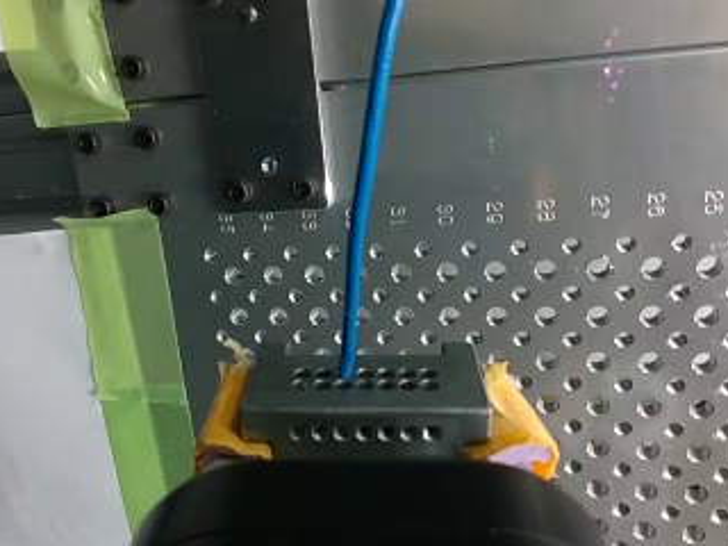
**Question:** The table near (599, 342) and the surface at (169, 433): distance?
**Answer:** Just about 22 centimeters.

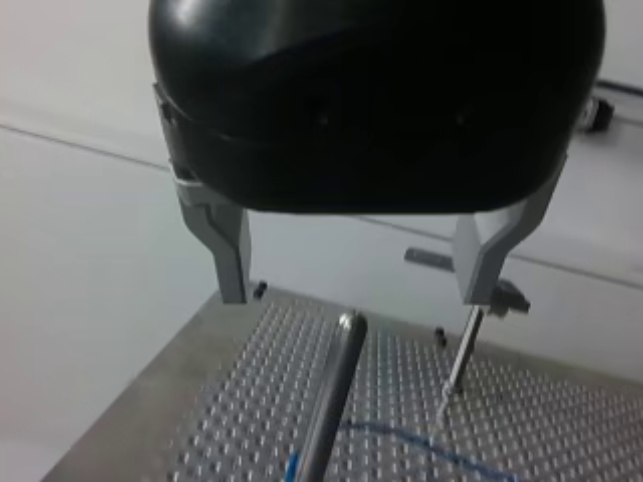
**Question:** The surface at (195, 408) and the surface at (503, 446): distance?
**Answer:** Just about 24 centimeters.

